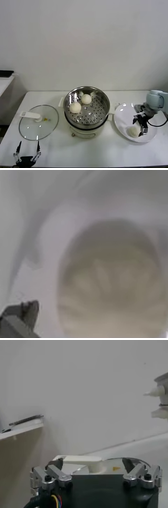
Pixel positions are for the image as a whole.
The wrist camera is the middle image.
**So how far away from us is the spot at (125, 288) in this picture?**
254 millimeters

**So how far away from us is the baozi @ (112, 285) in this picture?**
253 millimeters

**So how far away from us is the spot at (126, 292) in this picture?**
254 millimeters

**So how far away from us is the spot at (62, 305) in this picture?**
256 millimeters

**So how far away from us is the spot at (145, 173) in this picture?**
257 millimeters

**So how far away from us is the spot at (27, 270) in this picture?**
259 millimeters

